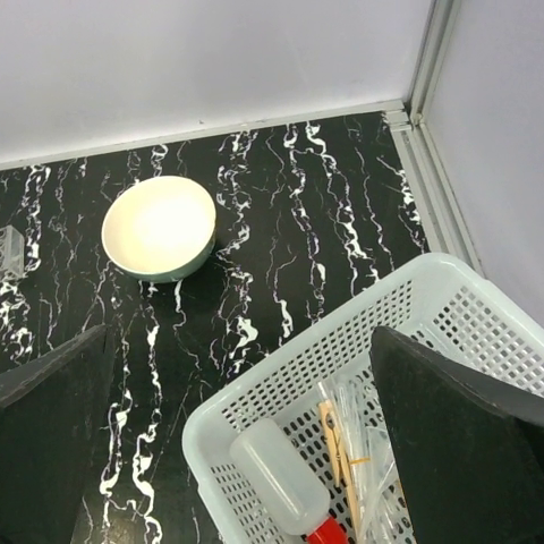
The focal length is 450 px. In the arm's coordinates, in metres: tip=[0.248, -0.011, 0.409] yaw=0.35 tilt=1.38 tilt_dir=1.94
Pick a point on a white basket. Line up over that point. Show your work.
White basket: at (436, 300)
Going straight down, the gripper lands at: (289, 460)
Offset right in the picture ≈ 0.176 m
Offset up in the picture ≈ 0.166 m
Picture right, in the arm's axes = (cos(yaw), sin(yaw)) = (cos(0.35), sin(0.35)) = (0.939, 0.343)
Picture up, in the arm's axes = (-sin(yaw), cos(yaw)) = (-0.343, 0.939)
Move = offset right × picture right + offset up × picture up = 0.176 × (0.939, 0.343) + 0.166 × (-0.343, 0.939) = (0.108, 0.216) m
Goal = tip + move = (0.248, -0.011) + (0.108, 0.216) = (0.356, 0.205) m
Distance to move = √(0.108² + 0.216²) = 0.241 m
Lined up already (within 0.02 m)? 0.241 ≥ 0.02, so no
